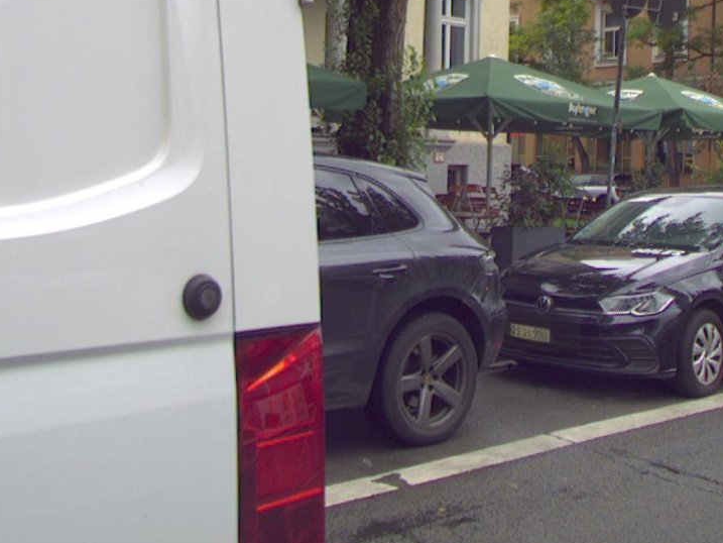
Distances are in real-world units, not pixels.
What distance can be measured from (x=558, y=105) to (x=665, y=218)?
13.6 ft

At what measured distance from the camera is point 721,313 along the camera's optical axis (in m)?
6.98

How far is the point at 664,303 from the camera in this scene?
685 centimetres

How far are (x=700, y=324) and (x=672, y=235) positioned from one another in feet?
7.07

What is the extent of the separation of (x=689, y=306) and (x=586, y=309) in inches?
26.8

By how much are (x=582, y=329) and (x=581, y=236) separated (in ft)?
5.17

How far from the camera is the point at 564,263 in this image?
721cm

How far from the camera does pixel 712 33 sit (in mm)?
33530

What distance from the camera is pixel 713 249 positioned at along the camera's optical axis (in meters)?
7.17

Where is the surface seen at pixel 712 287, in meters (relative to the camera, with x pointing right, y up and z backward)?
(2.40, -0.10, -6.77)

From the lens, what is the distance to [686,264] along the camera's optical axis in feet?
22.6

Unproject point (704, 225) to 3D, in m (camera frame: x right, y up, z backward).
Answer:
(2.96, 0.38, -8.52)

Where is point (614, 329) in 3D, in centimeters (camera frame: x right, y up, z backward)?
(169, -36, -667)

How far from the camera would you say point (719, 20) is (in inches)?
1329

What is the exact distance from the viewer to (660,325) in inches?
262

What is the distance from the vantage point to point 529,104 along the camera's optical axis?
1236 cm
